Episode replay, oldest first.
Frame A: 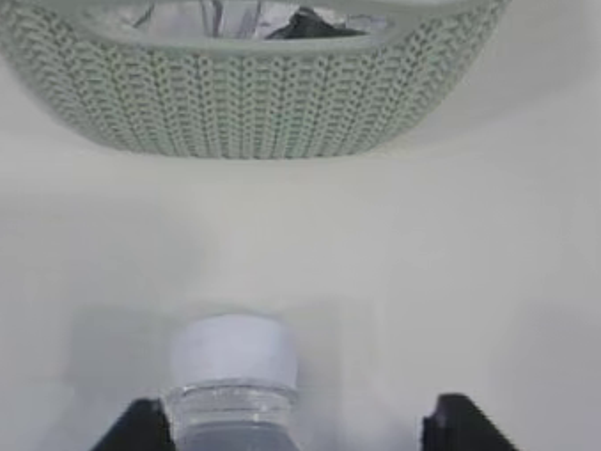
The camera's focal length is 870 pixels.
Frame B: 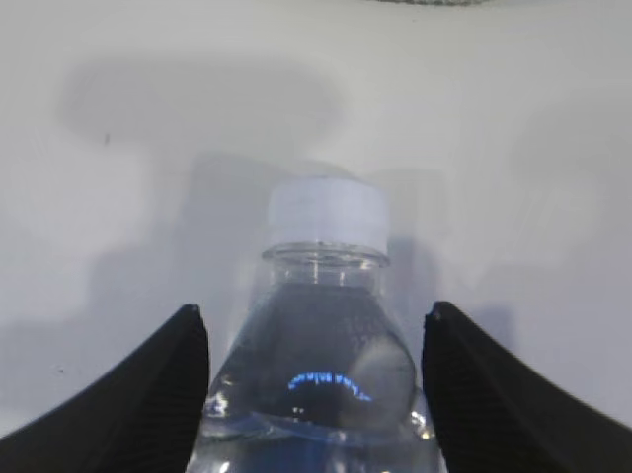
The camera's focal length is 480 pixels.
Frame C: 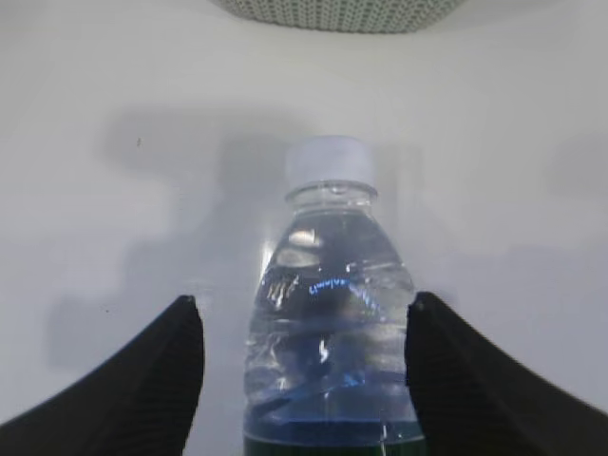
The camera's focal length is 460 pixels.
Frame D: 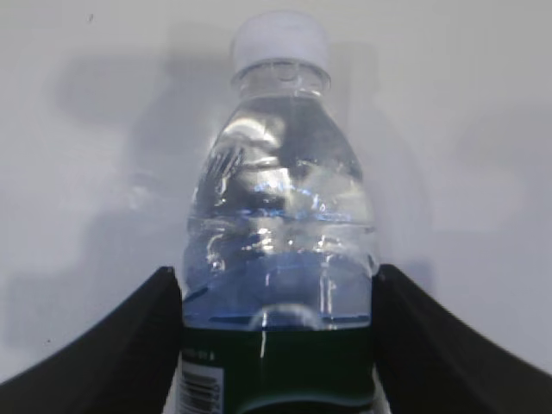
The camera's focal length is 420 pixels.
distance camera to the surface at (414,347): 0.088 m
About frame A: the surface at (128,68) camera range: 0.213 m
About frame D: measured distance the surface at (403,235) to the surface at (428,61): 0.073 m
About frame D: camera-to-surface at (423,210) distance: 0.162 m
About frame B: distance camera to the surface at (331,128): 0.157 m
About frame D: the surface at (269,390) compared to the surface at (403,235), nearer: The surface at (269,390)
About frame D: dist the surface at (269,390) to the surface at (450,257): 0.095 m
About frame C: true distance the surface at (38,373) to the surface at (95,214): 0.063 m
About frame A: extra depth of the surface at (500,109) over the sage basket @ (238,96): 0.067 m
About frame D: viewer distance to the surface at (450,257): 0.159 m
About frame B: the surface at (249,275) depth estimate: 0.146 m
